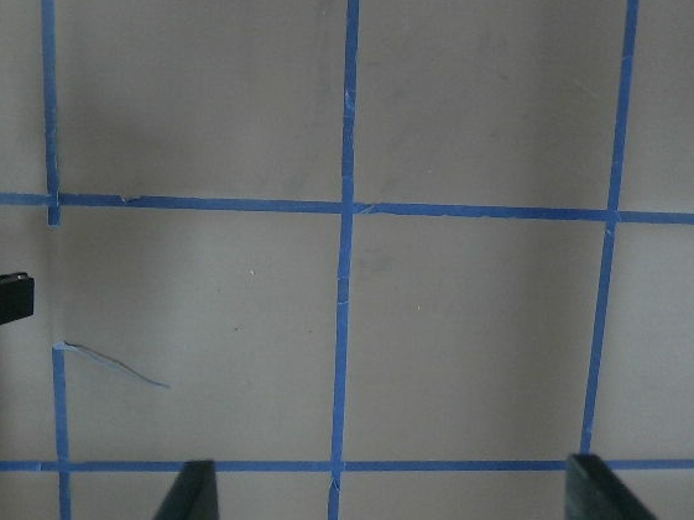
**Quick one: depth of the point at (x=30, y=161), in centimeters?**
Looks like 47.2 centimeters.

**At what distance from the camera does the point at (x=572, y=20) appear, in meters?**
It's 0.486 meters away.

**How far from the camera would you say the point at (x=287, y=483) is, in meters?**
Its depth is about 0.534 meters.

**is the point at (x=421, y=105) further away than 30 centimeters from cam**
yes

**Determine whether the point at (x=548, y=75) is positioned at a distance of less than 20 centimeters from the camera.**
no

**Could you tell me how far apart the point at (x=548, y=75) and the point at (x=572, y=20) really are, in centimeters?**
Approximately 4.9 centimeters.

